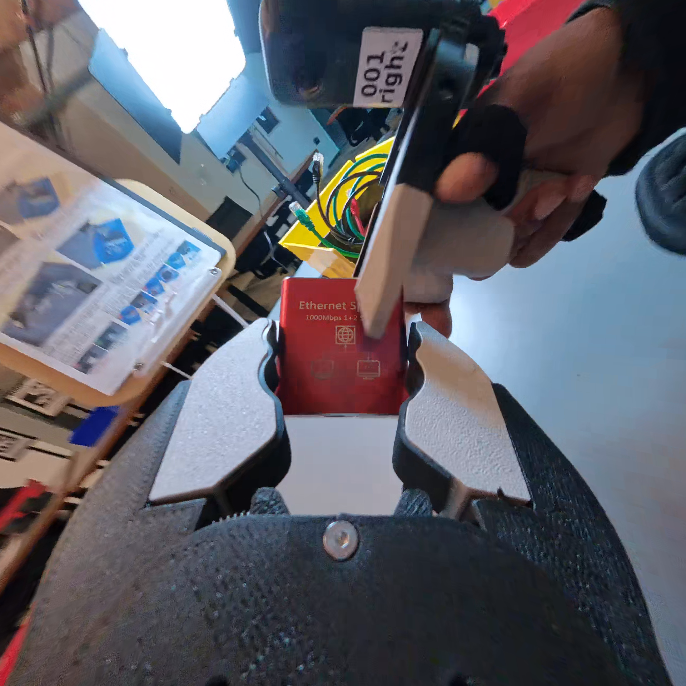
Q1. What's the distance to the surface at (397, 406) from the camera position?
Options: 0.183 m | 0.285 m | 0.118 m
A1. 0.118 m

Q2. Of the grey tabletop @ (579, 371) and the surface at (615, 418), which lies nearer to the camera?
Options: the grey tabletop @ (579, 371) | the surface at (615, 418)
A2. the surface at (615, 418)

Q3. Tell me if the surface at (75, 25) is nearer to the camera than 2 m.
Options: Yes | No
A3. No

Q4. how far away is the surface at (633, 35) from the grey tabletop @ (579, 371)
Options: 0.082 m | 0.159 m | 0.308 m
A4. 0.159 m

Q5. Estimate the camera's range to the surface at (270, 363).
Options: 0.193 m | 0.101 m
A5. 0.101 m

